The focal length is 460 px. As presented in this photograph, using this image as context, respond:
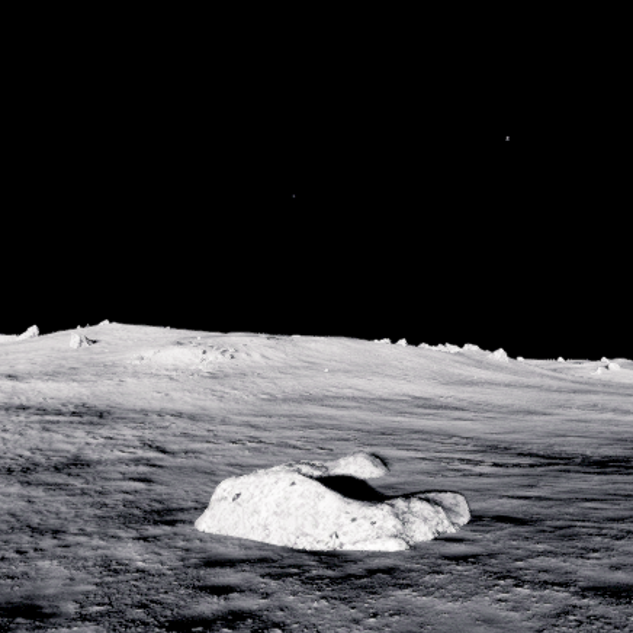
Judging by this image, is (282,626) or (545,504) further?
(545,504)

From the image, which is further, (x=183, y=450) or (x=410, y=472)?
(x=183, y=450)

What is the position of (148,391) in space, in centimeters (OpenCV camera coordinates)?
(-1491, 685, 4293)

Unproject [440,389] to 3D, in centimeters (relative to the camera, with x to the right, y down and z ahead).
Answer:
(1344, 806, 4938)

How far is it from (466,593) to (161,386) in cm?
4286

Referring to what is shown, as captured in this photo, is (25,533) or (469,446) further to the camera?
(469,446)

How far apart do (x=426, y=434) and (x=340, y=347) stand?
4823 cm

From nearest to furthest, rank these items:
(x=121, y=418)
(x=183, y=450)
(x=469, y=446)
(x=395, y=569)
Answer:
(x=395, y=569)
(x=183, y=450)
(x=469, y=446)
(x=121, y=418)

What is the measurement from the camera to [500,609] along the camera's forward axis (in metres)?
5.45

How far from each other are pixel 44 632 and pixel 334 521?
4.48m

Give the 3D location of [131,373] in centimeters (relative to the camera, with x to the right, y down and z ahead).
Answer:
(-1987, 637, 5184)

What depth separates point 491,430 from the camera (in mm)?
27477

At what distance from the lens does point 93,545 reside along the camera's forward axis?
29.1 ft

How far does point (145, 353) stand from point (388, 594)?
5983 cm

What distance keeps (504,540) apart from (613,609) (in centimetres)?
285

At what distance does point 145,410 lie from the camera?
33.2m

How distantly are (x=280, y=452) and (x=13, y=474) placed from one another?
8936mm

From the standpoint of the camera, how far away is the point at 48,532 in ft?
31.9

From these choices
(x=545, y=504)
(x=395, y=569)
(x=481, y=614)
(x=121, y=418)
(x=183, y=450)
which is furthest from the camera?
(x=121, y=418)

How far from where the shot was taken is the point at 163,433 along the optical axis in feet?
76.9

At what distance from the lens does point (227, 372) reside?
176ft

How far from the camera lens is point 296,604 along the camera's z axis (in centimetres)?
592

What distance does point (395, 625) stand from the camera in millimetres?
5220
